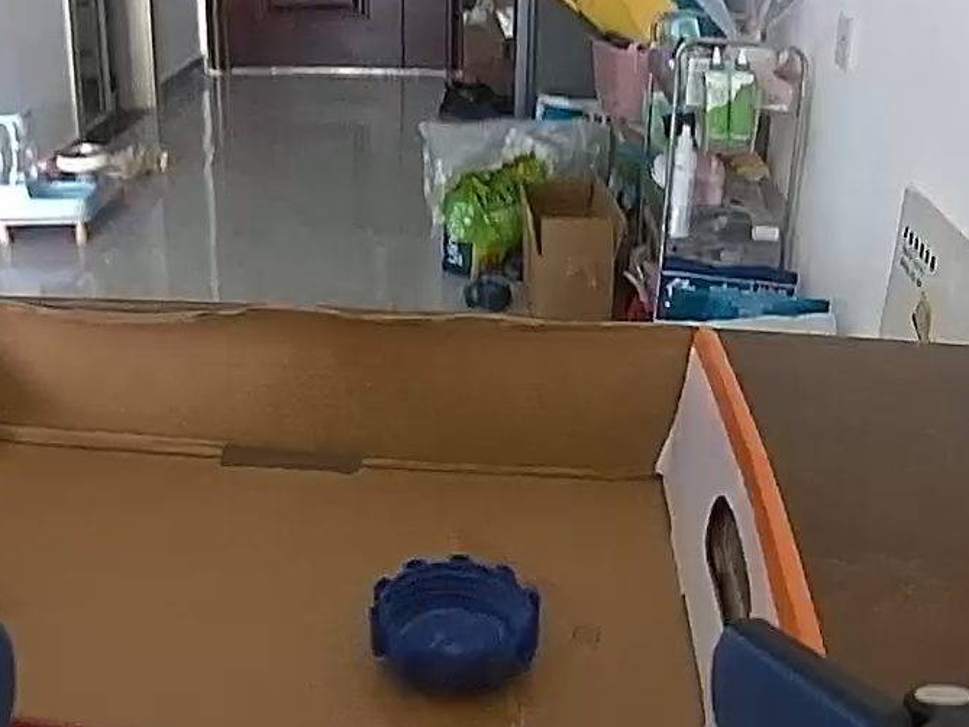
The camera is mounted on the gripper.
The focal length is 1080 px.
Is the blue cap seen at [454, 627] wider than 3 cm in width? Reply YES or NO.

YES

which way does the blue cap seen at [454, 627] move in the image to get to the cardboard box seen at [320, 378], up or down?

Up

